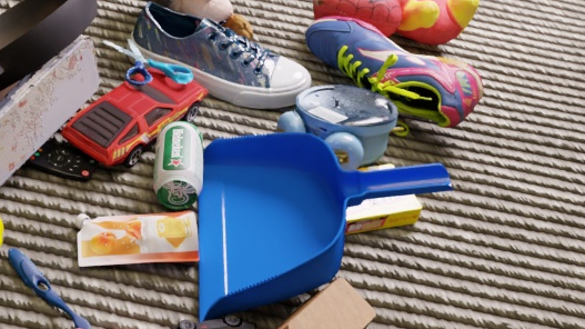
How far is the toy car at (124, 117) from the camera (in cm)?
116.8
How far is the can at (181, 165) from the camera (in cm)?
111.1
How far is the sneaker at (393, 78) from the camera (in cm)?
124.2
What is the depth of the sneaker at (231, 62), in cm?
125.1
